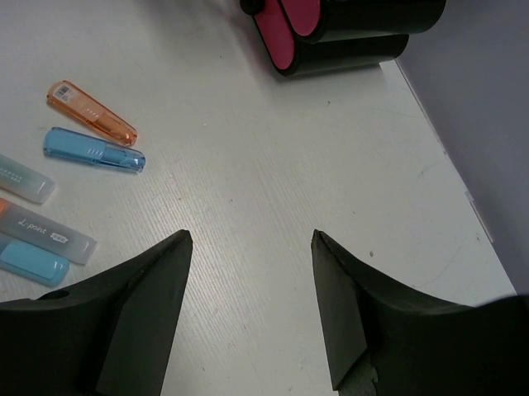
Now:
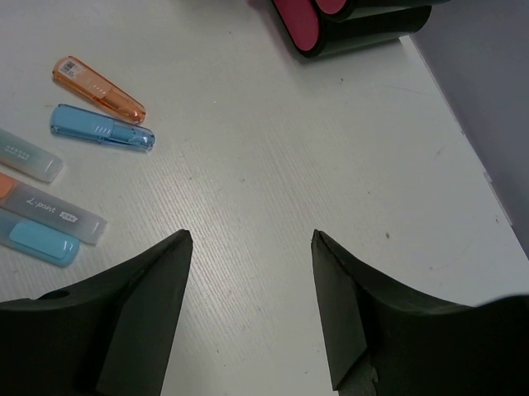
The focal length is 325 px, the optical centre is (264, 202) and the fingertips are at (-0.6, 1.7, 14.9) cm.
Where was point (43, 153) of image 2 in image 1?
[35, 175]
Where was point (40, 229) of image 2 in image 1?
[31, 250]
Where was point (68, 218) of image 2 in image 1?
[58, 239]
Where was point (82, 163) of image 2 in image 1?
[73, 185]
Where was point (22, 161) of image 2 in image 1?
[15, 183]
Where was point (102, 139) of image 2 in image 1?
[93, 161]
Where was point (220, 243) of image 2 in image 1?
[207, 263]
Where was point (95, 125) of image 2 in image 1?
[87, 148]
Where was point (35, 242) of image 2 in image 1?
[25, 262]
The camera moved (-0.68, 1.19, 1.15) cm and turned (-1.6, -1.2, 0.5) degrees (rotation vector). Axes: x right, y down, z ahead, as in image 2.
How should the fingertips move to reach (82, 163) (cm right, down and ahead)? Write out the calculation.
Same point in image 1: (73, 185)
Lens distortion: small
Without the rotation = (73, 185) rotated by (1.6, 1.2, -0.5) degrees = (82, 178)
Parallax in y = 178 - 163 = 15 px
Pixels from centre = 178 - 202 = -24 px
Depth = (focal length * move down - pixels from centre * move ahead) / parallax = (325 * 1.19 - (-24) * 1.15) / 15 = (386.75 - (-27.6)) / 15 = 414.35 / 15 = 27.6 cm
Right of the camera ≈ -15.6 cm
Down from the camera ≈ -3.4 cm
From the fingertips = (right, down, depth) - fingertips = (-15.6, -3.4, 27.6) - (-0.6, 1.7, 14.9) = (-15.0, -5.1, 12.7) cm
Would closing now pinch that exact spot? no
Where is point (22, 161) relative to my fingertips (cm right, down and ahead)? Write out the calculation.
Same point in image 1: (15, 183)
Lens distortion: small, but the parallax is too slight for a reliable depth
Depth by eye ≈ 25.7 cm
Right of the camera ≈ -19.4 cm
Down from the camera ≈ -3.3 cm
From the fingertips = (right, down, depth) - fingertips = (-19.4, -3.3, 25.7) - (-0.6, 1.7, 14.9) = (-18.8, -5.0, 10.8) cm
Would closing now pinch that exact spot? no
